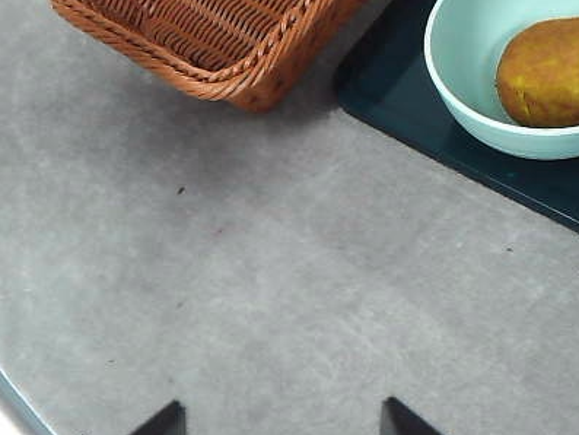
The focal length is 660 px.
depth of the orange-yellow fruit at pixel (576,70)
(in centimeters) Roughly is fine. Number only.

31

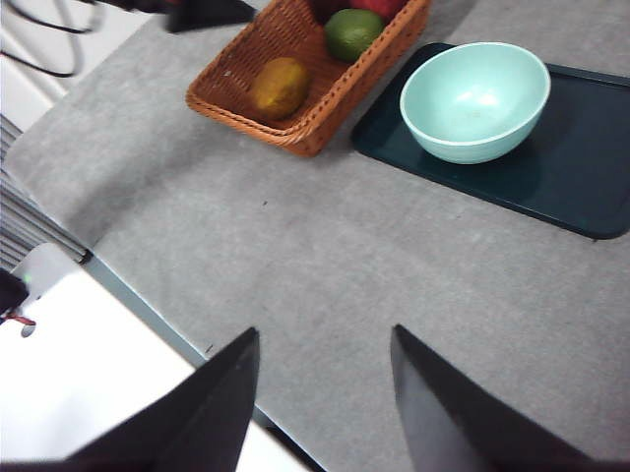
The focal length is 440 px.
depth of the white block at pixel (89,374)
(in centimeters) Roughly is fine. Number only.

43

